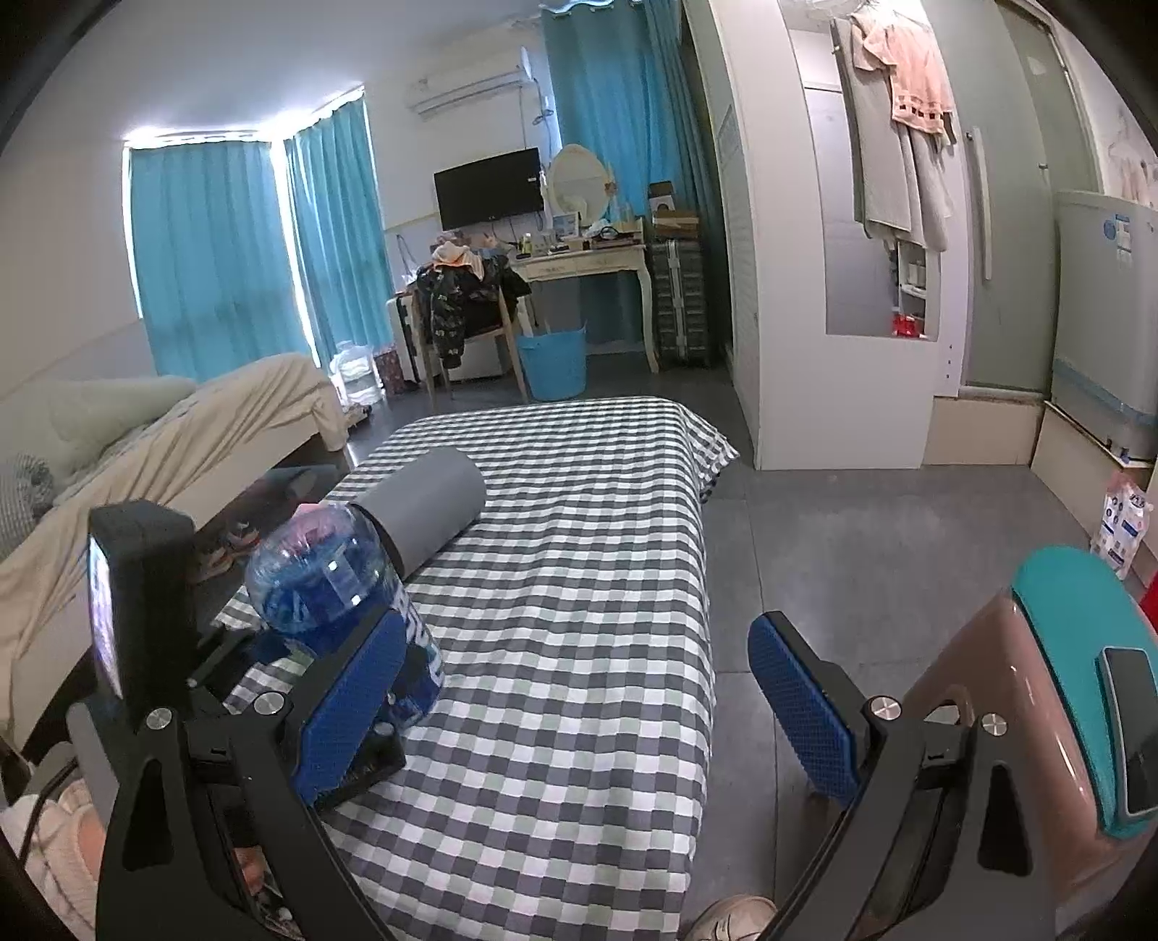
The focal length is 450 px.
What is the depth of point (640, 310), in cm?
248.7
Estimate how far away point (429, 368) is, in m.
1.98
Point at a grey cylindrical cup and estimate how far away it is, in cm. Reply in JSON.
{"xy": [428, 507], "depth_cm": 30.9}
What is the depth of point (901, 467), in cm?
119.3
